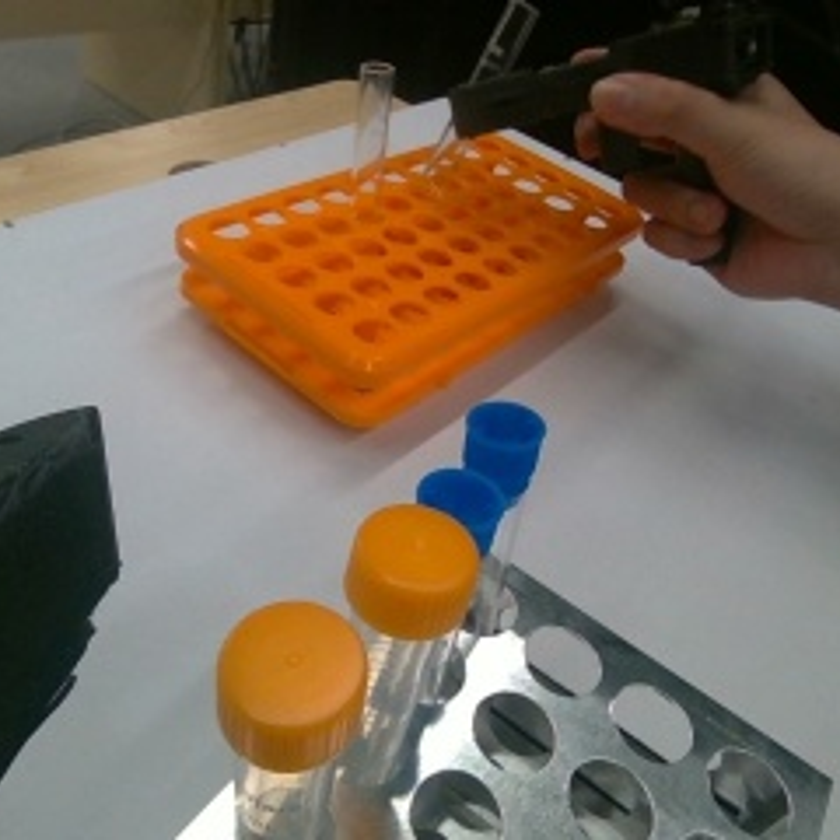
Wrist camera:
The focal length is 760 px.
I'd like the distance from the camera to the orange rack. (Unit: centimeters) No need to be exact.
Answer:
33
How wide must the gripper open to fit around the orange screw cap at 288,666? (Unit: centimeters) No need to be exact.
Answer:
2
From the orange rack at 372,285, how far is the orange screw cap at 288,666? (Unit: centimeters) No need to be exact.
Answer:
25
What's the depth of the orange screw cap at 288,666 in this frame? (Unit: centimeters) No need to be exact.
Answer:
10
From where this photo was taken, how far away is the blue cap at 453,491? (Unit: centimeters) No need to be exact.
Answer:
14
